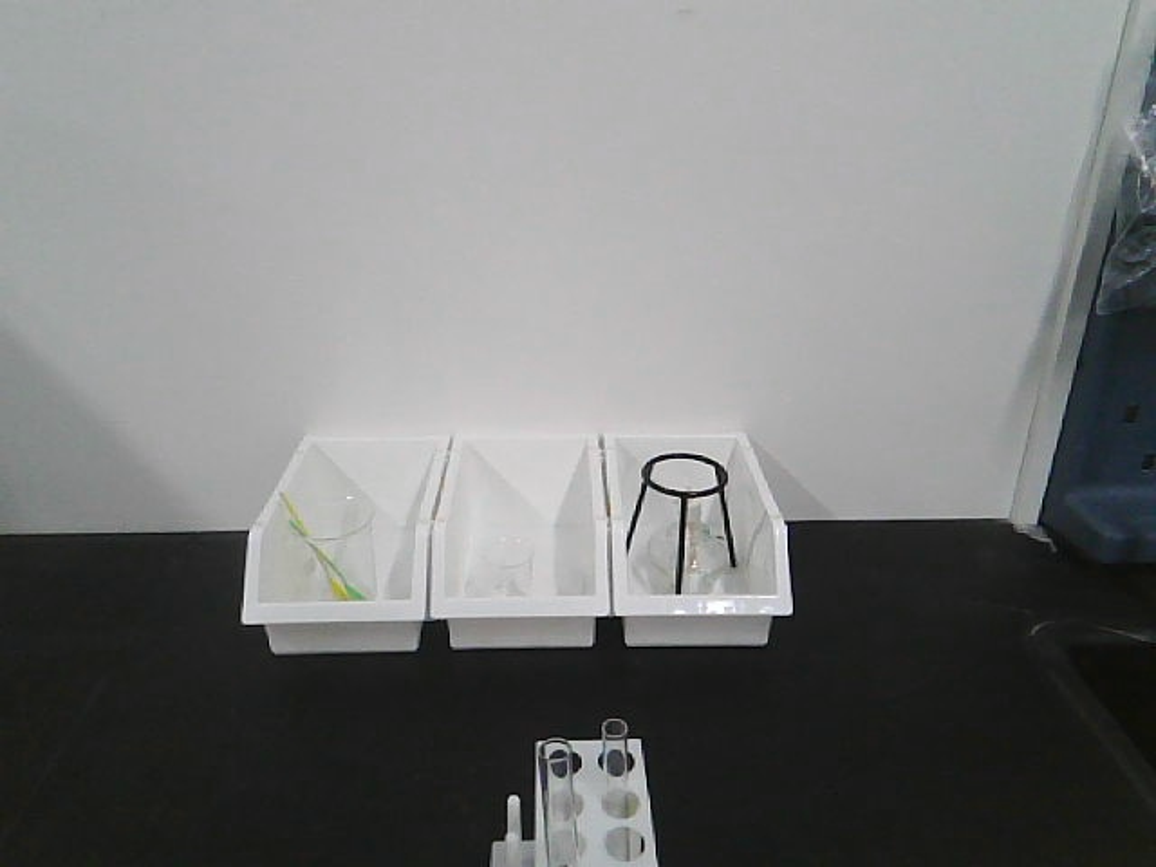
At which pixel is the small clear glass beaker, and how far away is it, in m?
(512, 557), 0.920 m
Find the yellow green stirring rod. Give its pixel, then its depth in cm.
(342, 586), 86.0 cm
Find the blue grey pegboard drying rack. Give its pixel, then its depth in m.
(1100, 486), 0.956 m
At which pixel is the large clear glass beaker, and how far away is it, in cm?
(338, 533), 95.7 cm
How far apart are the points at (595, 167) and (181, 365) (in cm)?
46.9
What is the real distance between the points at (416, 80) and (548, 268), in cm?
20.9
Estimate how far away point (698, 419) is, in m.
0.946
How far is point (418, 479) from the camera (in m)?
0.950
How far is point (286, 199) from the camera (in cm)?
85.0
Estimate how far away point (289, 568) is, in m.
0.828
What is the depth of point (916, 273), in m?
0.895
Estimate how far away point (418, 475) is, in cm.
94.7
